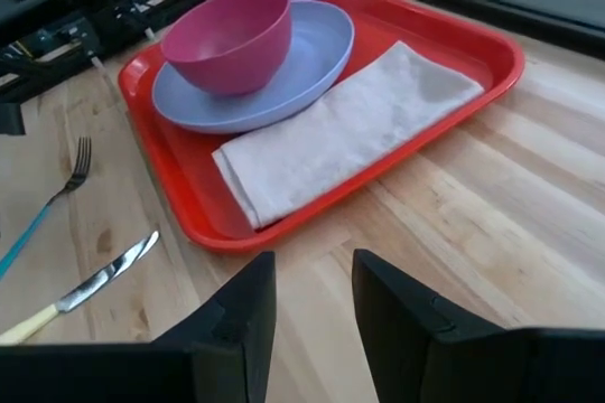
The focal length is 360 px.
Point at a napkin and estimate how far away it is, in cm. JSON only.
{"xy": [285, 162], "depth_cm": 33.8}
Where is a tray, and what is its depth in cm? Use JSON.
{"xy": [462, 45], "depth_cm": 38.0}
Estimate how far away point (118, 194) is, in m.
0.403
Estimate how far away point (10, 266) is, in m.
0.377
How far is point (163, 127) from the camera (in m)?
0.453
